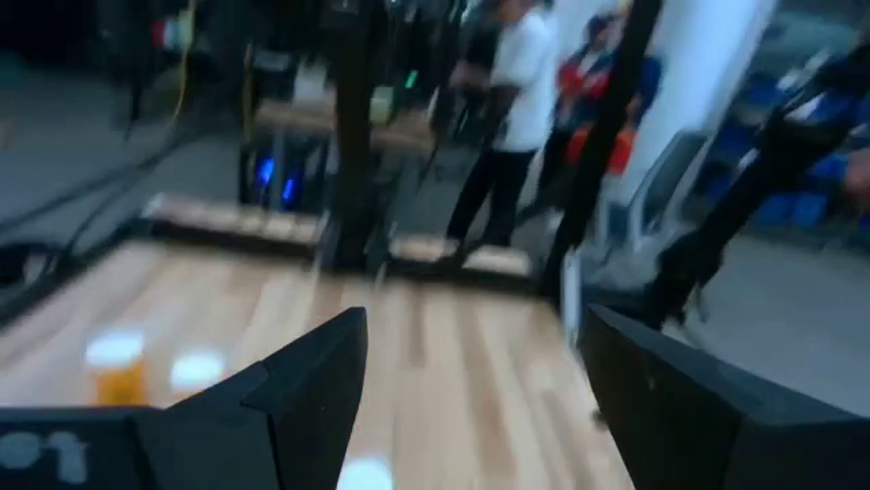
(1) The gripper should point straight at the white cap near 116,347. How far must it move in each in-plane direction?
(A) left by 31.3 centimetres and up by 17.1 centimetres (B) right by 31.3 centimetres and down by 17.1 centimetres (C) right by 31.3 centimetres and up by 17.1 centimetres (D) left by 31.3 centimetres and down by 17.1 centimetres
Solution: (D)
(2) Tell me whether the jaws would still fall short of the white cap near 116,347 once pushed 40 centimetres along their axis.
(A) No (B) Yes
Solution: (A)
